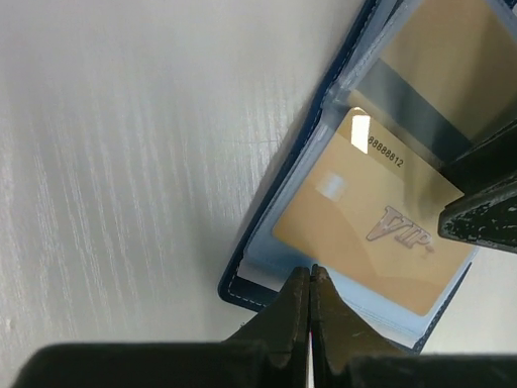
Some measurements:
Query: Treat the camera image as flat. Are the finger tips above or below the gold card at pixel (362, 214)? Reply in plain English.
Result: The finger tips appear below the gold card at pixel (362, 214) in the camera image.
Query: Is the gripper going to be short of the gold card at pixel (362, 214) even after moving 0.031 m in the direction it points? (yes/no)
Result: No
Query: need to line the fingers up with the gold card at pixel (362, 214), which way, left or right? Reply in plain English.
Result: From what I can see, right.
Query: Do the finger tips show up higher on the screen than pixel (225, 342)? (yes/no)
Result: Yes.
